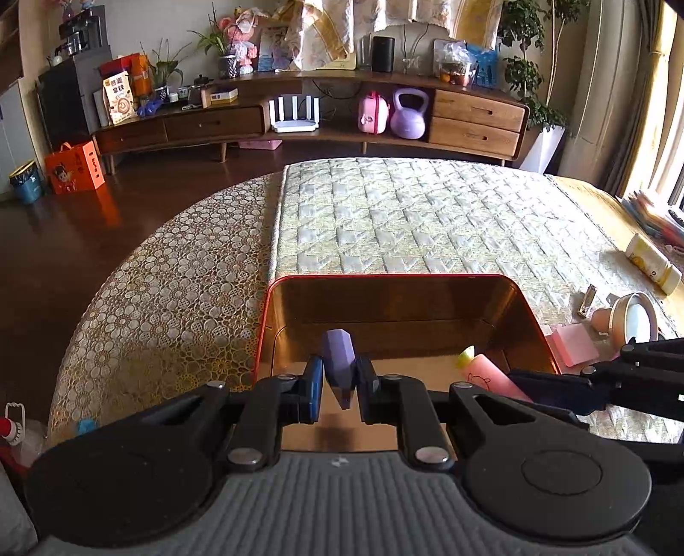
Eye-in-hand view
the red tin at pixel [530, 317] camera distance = 0.19m
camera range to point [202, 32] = 1.29m
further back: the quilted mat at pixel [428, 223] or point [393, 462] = the quilted mat at pixel [428, 223]
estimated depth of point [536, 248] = 0.35m
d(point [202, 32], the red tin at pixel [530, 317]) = 2.05m
